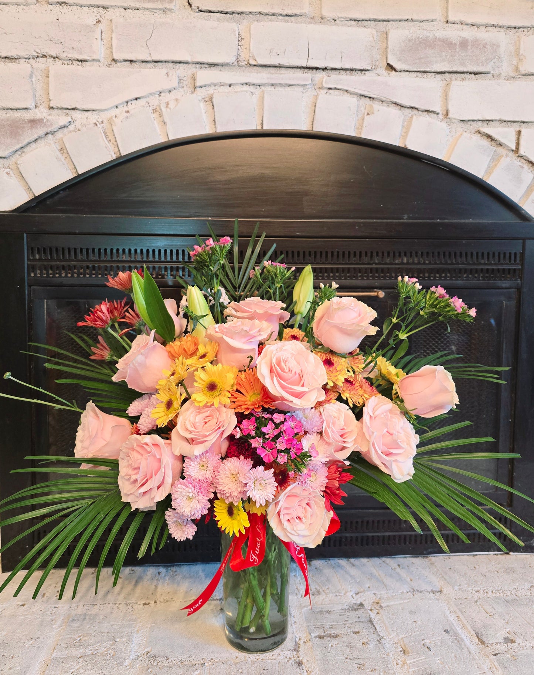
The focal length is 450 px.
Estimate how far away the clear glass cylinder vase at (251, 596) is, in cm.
68.5
